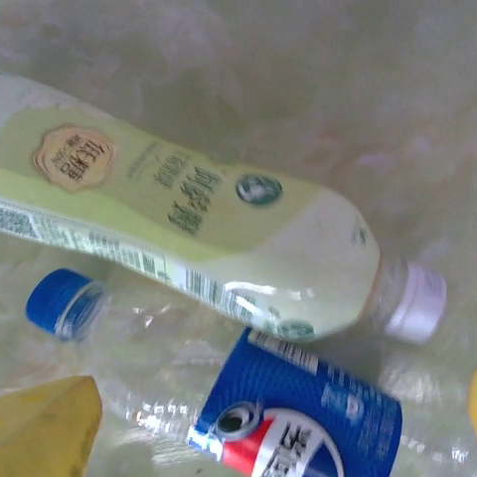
Question: Going straight to the green-labelled bottle at 175,220 from the blue-labelled bottle at 298,418, does the wrist move toward the image's left or right side?
A. right
B. left
Answer: B.

Question: If this picture were rotated 180 degrees, would the green-labelled bottle at 175,220 end up to the left or right of the blue-labelled bottle at 298,418?
A. right
B. left
Answer: A.

